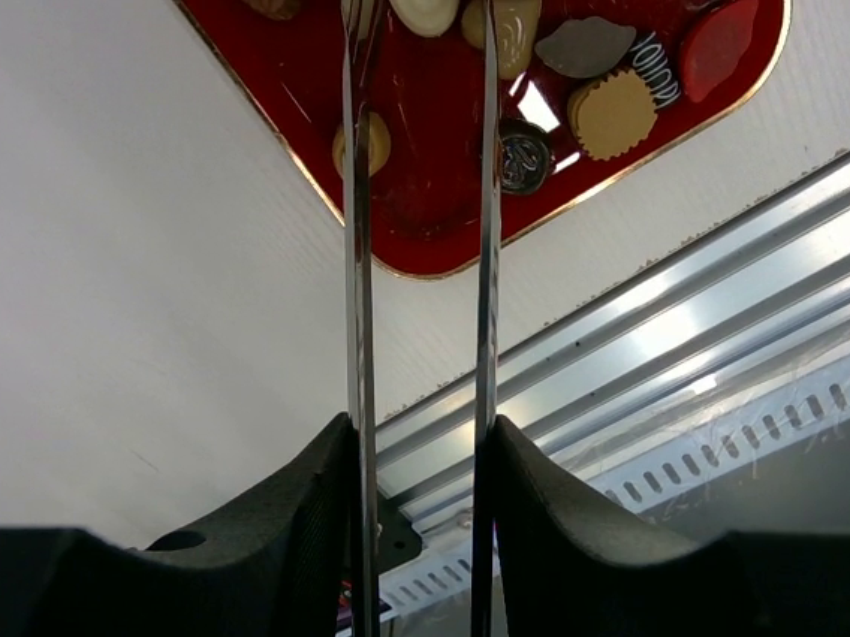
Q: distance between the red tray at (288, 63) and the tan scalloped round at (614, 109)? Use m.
Approx. 0.118 metres.
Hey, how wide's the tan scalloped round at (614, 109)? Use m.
Approx. 0.028 metres.
